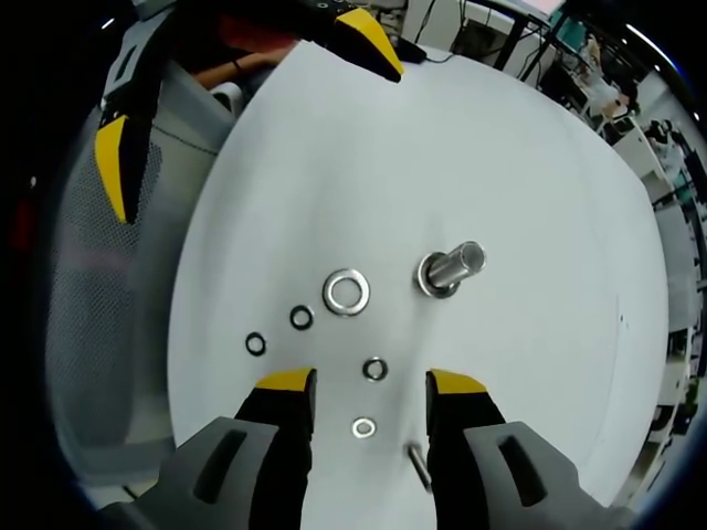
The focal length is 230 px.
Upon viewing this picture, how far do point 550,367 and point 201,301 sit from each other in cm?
34.1

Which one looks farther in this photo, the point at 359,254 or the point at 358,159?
the point at 358,159

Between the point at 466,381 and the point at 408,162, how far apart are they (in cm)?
19.3

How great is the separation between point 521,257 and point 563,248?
8.1 centimetres

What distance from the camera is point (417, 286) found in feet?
0.591

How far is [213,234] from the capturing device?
18.2cm

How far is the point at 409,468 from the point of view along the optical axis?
0.145 m

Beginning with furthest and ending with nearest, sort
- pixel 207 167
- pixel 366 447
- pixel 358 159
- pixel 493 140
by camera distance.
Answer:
pixel 207 167, pixel 493 140, pixel 358 159, pixel 366 447

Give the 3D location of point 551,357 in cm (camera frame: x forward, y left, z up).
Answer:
(17.0, -19.5, -8.9)

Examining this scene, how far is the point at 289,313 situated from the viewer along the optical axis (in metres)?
0.171

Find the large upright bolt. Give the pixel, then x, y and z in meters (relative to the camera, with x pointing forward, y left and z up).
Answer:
(451, 267), at (0.131, -0.052, 0.002)

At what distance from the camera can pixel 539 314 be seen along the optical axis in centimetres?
18.0

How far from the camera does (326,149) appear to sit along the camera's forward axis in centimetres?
20.5

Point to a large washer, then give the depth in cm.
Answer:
(346,290), 17.7 cm

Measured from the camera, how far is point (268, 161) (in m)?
0.200

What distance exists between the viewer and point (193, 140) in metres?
0.209

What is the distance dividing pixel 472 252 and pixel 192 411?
25.9 centimetres

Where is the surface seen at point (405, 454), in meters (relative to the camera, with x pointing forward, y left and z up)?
(0.148, -0.036, -0.152)

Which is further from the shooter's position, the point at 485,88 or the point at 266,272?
the point at 485,88

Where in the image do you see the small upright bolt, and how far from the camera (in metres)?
(418, 463), 0.125 metres
